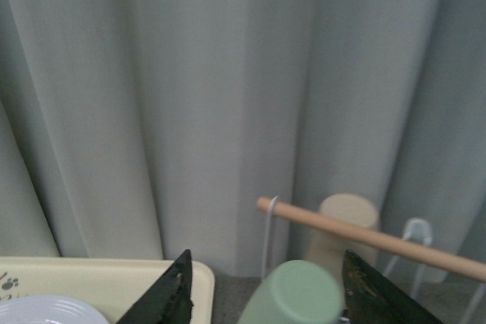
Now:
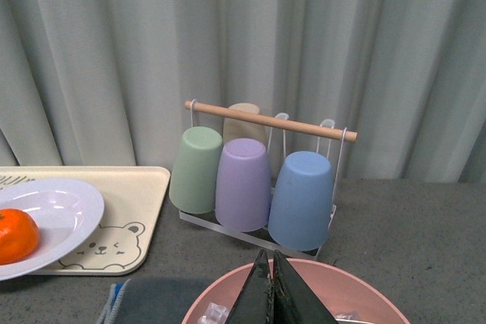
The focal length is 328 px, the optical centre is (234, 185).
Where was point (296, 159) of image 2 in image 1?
out of view
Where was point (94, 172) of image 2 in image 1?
[100, 269]
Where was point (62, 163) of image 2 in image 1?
[59, 253]
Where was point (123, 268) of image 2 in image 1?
out of view
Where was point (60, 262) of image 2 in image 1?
out of view
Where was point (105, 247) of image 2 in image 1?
out of view
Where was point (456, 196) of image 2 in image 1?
out of view
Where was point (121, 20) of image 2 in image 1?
[147, 60]
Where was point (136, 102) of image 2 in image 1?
[165, 179]
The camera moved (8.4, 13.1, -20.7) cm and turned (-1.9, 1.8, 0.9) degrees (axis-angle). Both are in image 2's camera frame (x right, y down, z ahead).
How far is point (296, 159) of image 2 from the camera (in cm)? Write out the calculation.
Same point in image 1: out of view, so can't triangulate
Estimated depth ≈ 38.3 cm
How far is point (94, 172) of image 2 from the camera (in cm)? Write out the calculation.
Same point in image 1: (100, 269)
Lens distortion: small
Corrected for the turn = (100, 269) rotated by (1.9, -1.8, -0.9) degrees = (90, 261)
Disparity in y = 261 - 172 = 89 px
Pixels from centre = 261 - 185 = 76 px
Depth = (focal length × move down - pixels from centre × move ahead) / disparity = (328 × 13.1 - 76 × (-20.7)) / 89 = (4296.8 - (-1573.2)) / 89 = 5870 / 89 = 66.0 cm
